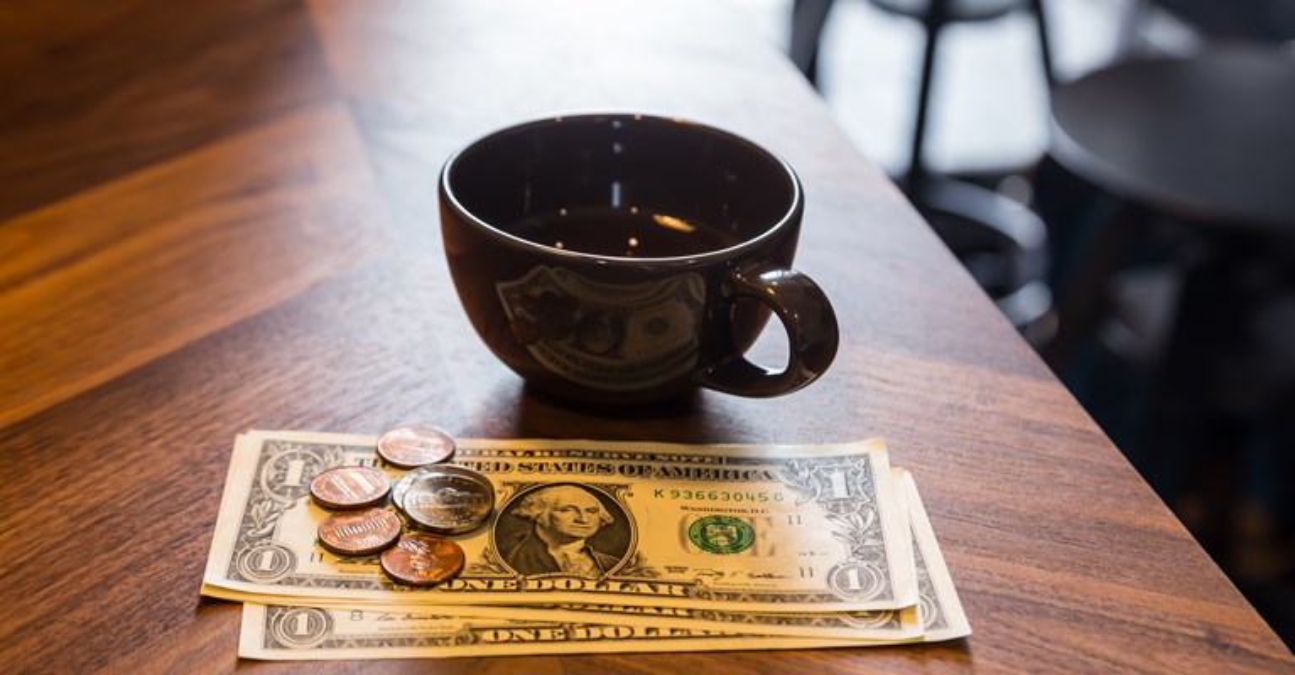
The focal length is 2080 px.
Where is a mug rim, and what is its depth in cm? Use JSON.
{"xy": [627, 260], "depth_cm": 50.0}
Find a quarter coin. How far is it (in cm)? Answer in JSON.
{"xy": [448, 498], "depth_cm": 50.4}
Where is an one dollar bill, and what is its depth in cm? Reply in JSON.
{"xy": [563, 628], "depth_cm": 46.9}
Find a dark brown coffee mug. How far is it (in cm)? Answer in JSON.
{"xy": [630, 259], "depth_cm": 50.2}
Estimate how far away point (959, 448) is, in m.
0.531
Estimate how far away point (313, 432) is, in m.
0.529
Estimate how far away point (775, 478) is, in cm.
52.0
